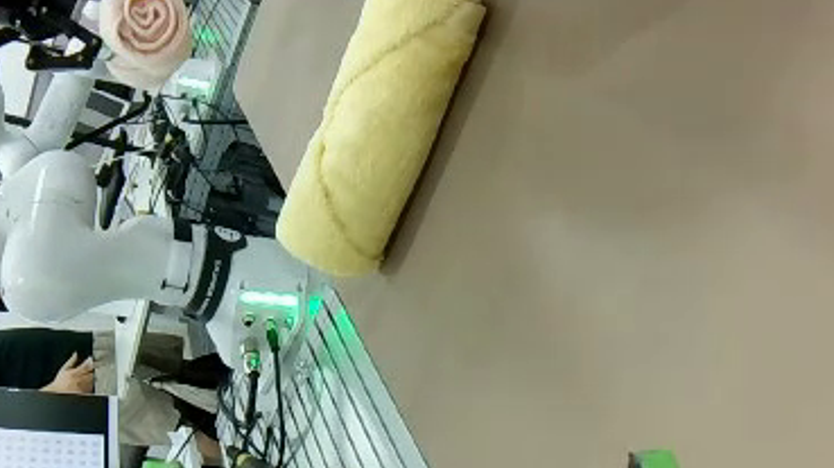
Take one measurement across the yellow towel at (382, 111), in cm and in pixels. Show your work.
Actual size ~ 7.7 cm
Endpoints: (331, 91), (436, 133)
Size in pixels = sqrt((436 - 331)**2 + (133 - 91)**2) = 113 px
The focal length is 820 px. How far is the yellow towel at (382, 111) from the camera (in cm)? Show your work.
Depth = focal length * actual size / size in pixels = 820 * 7.7 / 113 = 55.9 cm
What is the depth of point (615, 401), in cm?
35.0
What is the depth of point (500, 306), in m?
0.45
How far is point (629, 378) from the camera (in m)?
0.35
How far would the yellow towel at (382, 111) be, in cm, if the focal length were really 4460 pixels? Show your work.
Depth = focal length * actual size / size in pixels = 4460 * 7.7 / 113 = 303.9 cm
